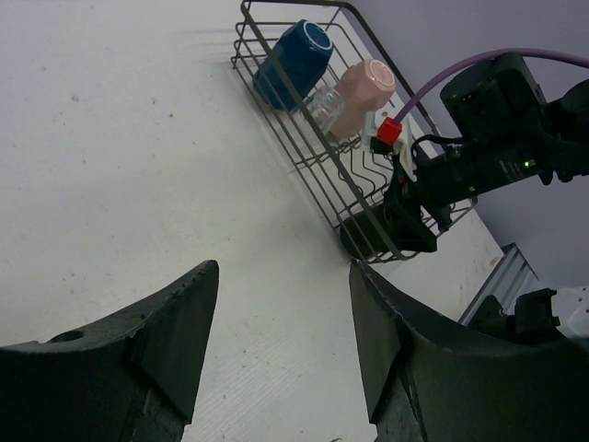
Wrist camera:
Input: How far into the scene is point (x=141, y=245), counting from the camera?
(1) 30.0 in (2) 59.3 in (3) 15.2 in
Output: 3
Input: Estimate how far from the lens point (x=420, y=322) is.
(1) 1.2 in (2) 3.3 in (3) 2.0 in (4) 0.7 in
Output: 2
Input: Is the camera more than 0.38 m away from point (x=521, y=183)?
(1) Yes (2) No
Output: 1
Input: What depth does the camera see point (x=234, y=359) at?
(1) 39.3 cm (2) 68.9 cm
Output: 1
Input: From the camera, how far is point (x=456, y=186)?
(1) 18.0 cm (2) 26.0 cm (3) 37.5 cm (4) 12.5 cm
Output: 3
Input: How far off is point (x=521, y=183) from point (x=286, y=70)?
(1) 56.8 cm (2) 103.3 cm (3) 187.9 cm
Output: 1
